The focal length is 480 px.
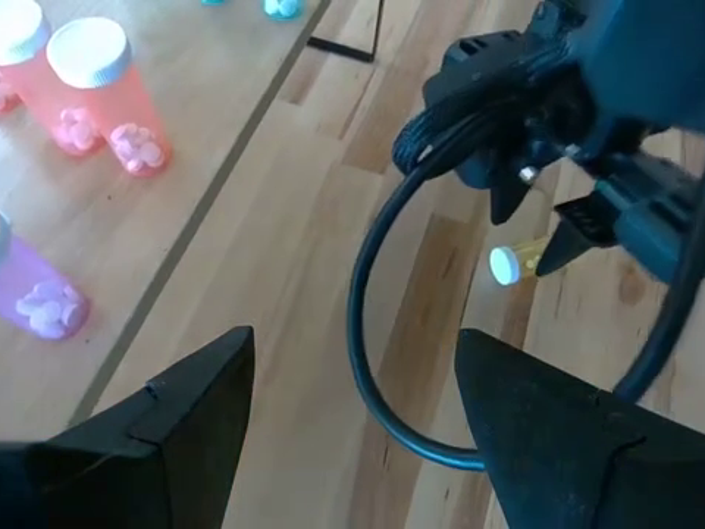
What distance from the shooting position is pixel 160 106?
0.22 metres

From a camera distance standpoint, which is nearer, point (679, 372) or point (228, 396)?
point (228, 396)

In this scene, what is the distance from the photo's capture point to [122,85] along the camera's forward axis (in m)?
0.16

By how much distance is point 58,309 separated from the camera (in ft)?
0.53

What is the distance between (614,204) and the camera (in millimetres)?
200

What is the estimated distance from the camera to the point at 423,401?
0.31m

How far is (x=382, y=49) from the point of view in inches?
17.51

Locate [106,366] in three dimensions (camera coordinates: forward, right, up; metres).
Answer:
(0.166, -0.090, -0.037)

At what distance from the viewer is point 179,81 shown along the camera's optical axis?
227 millimetres

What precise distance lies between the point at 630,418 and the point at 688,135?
0.44 m

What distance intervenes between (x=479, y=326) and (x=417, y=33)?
291 mm

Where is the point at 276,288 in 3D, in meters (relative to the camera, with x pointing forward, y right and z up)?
(0.338, -0.055, -0.017)

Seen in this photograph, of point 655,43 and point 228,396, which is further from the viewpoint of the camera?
point 655,43

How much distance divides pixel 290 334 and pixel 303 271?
0.05 meters

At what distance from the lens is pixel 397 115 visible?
41.1cm

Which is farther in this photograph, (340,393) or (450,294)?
(450,294)

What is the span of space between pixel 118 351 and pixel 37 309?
0.105 feet
